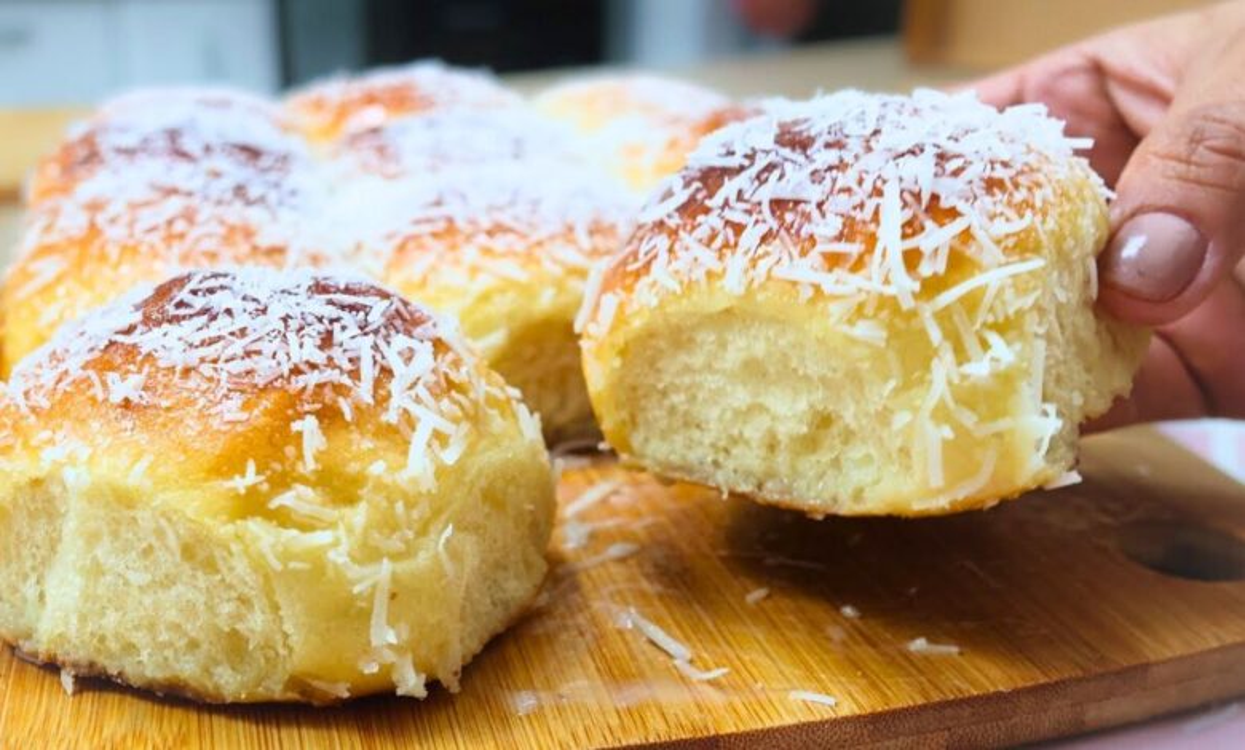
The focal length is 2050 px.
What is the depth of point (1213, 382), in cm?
34.4
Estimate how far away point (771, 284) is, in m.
0.27
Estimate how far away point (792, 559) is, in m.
0.30
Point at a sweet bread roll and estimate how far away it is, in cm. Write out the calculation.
Pixel: (862, 311)
Opposite edges: (584, 355), (1092, 273)
Apparent span = sqrt((1092 - 584)^2 + (355 - 273)^2) = 515 px
Physical span: about 6.8 cm
Depth = focal length * physical span / apparent span = 2050 * 6.8 / 515 = 27.1 cm
